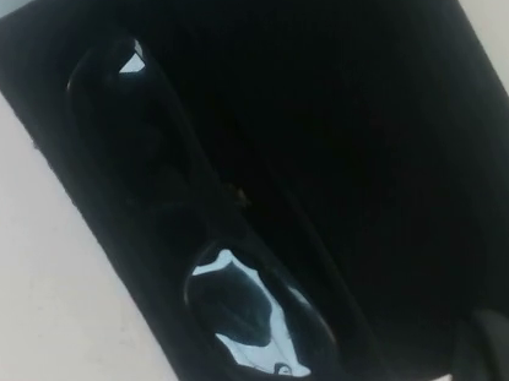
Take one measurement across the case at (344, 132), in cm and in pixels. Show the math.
True span ~ 13.7 cm
Edges: (108, 258), (486, 57)
Span in pixels = sqrt((486 - 108)**2 + (258 - 57)**2) = 428 px
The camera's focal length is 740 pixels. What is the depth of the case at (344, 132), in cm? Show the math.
Depth = focal length * true span / span in pixels = 740 * 13.7 / 428 = 23.7 cm
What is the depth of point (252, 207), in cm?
24.2
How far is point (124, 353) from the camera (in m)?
0.278
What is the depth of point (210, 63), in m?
0.238
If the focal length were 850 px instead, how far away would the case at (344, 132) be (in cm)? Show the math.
Depth = focal length * true span / span in pixels = 850 * 13.7 / 428 = 27.2 cm
